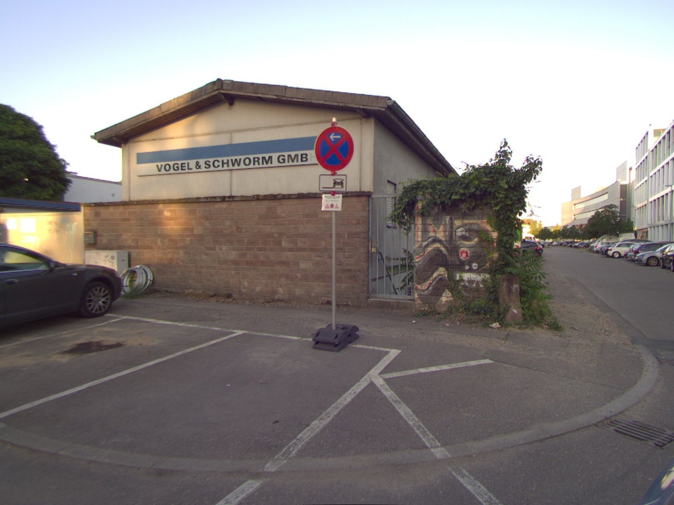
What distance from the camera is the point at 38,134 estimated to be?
1947cm

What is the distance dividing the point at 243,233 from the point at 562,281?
463 inches

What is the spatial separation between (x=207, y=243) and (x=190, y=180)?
1739mm

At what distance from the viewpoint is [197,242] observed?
32.5 feet

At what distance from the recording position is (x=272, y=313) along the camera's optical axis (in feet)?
25.7

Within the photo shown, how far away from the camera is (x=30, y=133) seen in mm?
18937

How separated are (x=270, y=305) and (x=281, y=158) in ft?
10.3

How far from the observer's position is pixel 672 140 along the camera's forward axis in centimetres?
4623

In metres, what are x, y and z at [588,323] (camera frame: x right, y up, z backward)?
(4.64, -1.27, -7.54)

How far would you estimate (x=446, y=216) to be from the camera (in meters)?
7.60

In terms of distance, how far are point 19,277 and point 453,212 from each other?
277 inches

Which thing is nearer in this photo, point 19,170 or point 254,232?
point 254,232

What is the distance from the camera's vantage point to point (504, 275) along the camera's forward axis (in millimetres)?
6761

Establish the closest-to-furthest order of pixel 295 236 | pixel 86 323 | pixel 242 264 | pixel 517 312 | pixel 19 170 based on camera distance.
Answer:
1. pixel 517 312
2. pixel 86 323
3. pixel 295 236
4. pixel 242 264
5. pixel 19 170

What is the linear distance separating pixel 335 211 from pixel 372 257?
3.87 ft

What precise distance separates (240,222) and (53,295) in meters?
3.70

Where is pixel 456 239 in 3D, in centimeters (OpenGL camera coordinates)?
(217, 24, -750)

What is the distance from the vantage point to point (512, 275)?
673cm

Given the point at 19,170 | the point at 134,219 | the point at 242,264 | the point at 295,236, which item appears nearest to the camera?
the point at 295,236

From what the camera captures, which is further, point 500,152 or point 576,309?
point 576,309

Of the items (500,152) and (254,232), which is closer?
(500,152)

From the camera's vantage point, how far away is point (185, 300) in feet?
30.1

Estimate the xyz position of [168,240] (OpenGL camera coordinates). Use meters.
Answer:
(-4.09, 0.27, -10.32)
